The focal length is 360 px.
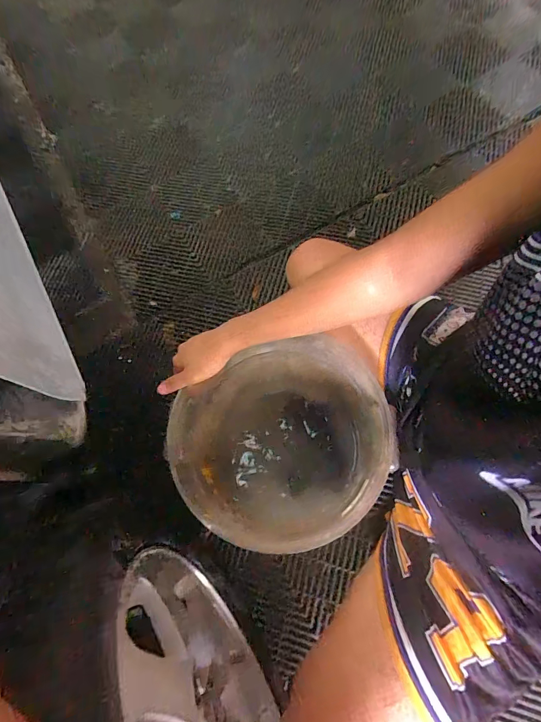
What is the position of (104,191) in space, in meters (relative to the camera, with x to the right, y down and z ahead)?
(-0.467, -0.477, 1.027)

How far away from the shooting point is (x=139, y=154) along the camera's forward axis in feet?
3.312

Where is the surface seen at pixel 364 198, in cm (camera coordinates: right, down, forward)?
(25.0, -43.0, 96.3)

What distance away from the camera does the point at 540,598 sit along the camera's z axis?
1.245 ft

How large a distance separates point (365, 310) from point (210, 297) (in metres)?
0.597

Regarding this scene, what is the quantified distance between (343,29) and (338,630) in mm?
882

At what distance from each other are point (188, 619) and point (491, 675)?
353 millimetres

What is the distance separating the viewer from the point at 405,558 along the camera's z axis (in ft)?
1.496

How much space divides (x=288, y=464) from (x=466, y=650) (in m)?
0.368

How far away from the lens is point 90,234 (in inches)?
39.48

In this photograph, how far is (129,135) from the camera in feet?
3.008

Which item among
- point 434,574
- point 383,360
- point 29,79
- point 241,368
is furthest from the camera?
point 29,79

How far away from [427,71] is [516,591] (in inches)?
35.38

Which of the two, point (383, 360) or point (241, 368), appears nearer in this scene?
point (383, 360)

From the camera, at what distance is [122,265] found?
98.4 cm

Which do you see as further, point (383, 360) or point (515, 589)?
point (383, 360)

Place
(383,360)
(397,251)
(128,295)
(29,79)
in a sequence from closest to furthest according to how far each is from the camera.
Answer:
1. (397,251)
2. (383,360)
3. (29,79)
4. (128,295)

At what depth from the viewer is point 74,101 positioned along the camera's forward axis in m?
0.766

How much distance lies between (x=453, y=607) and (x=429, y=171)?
3.180 feet

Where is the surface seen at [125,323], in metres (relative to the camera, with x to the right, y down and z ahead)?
(-0.367, -0.096, 0.921)

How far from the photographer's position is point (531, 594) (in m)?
0.384

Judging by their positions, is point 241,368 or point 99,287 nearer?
point 241,368

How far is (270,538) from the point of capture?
0.505m
